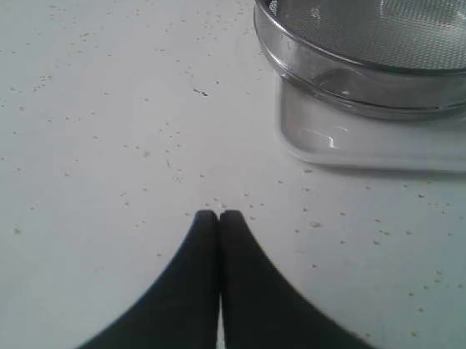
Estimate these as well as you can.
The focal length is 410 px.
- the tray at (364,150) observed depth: 27.1 centimetres
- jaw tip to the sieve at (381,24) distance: 27.7 centimetres
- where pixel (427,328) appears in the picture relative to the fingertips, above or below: below
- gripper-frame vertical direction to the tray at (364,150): down
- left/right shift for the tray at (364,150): 9.8 centimetres to the right
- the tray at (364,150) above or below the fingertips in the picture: above
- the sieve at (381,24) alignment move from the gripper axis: 13.4 centimetres to the right, then 3.5 centimetres up
